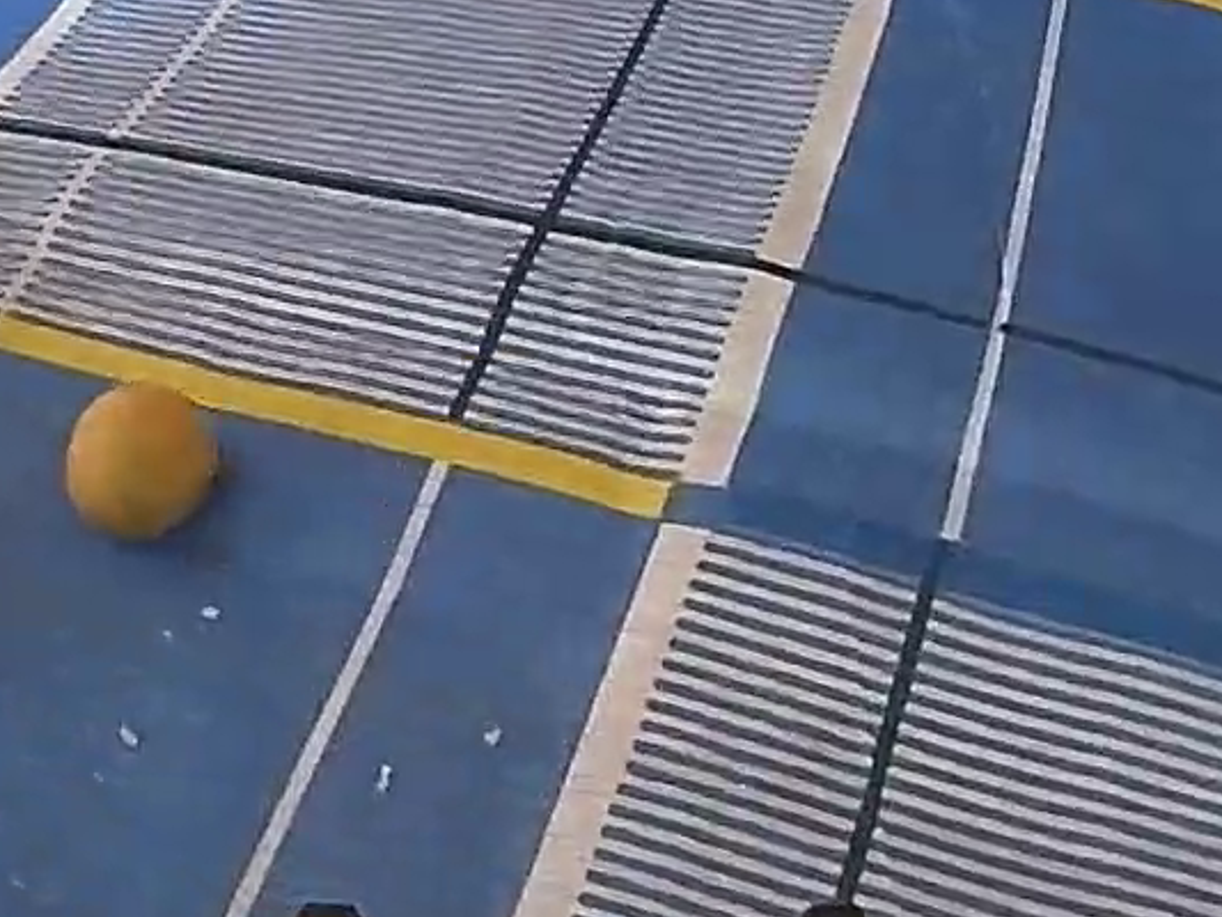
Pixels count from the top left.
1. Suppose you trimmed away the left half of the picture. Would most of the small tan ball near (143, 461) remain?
no
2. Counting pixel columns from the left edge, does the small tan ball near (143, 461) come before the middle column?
yes
